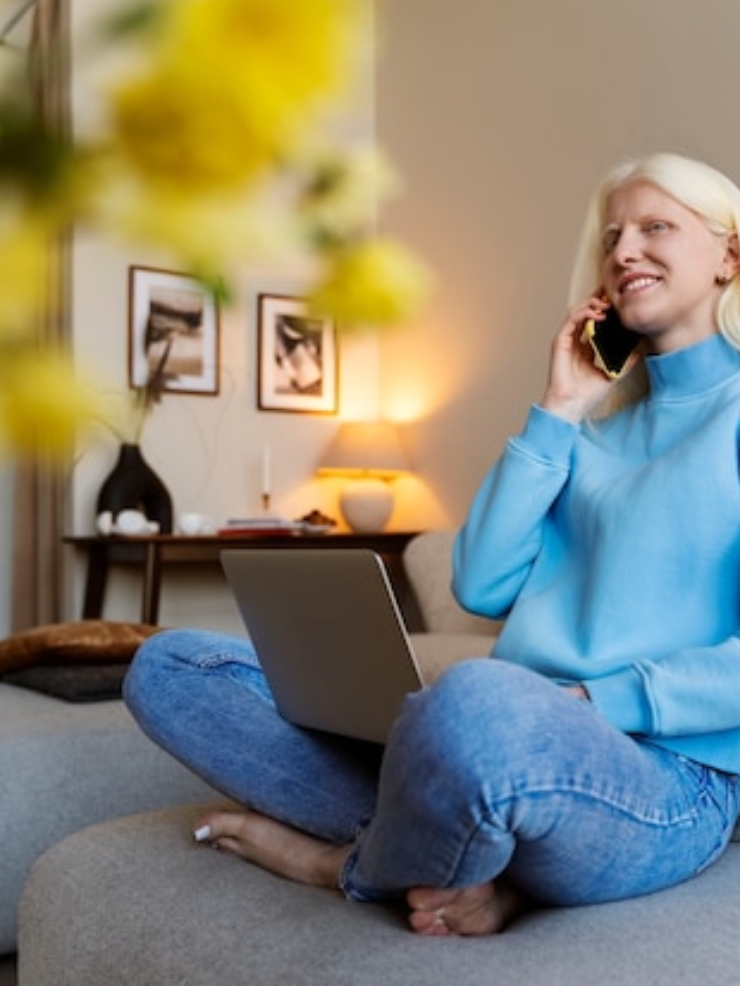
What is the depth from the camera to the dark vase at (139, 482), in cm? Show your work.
Edge pixels: (122, 444), (172, 533)
True size across the view ≈ 35.1 cm
Size in pixels = √((172 − 122)² + (533 − 444)²) = 102 px
Focal length ≈ 1270 px
Distance from the camera = focal length × true size ÷ size in pixels = 1270 × 35.1 ÷ 102 = 437.0 cm
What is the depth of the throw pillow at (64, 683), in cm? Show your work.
Edge pixels: (1, 680), (124, 677)
True size across the view ≈ 25.5 cm
Size in pixels = √((124 − 1)² + (680 − 677)²) = 123 px
Distance from the camera = focal length × true size ÷ size in pixels = 1270 × 25.5 ÷ 123 = 263.3 cm
